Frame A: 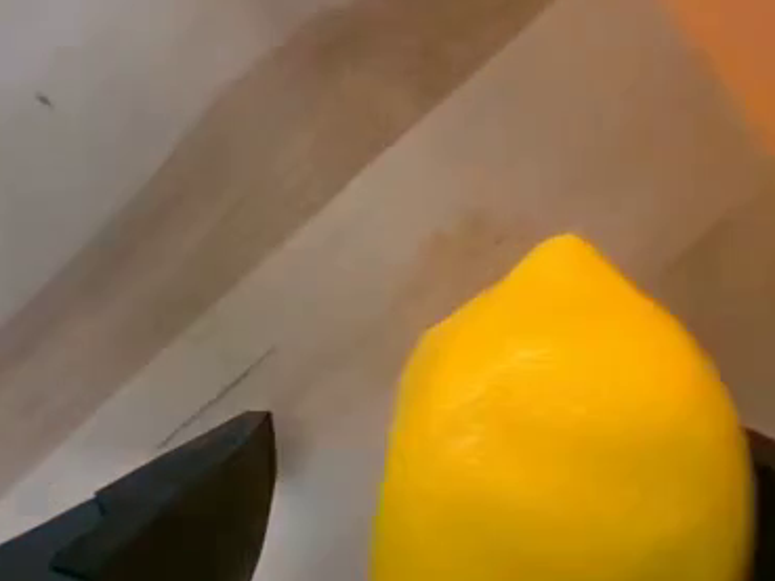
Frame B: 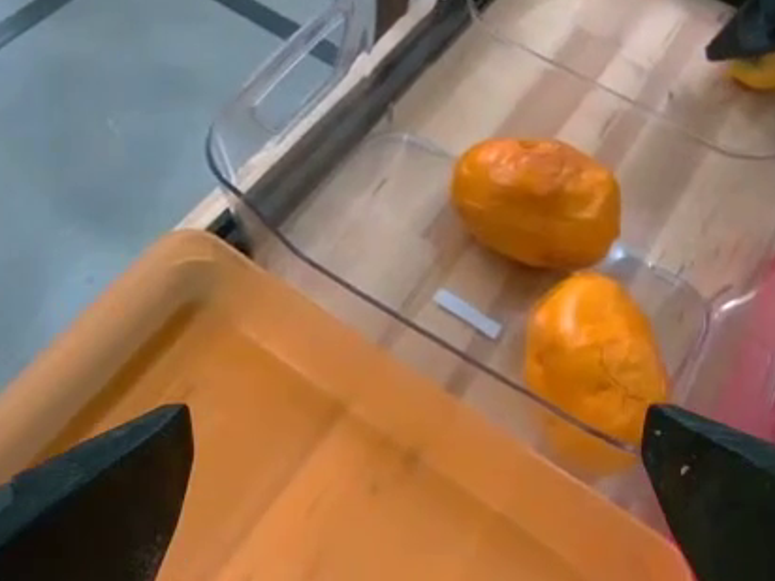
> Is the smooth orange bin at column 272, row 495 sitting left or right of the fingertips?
Left.
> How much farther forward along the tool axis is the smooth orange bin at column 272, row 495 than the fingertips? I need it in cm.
14.5 cm.
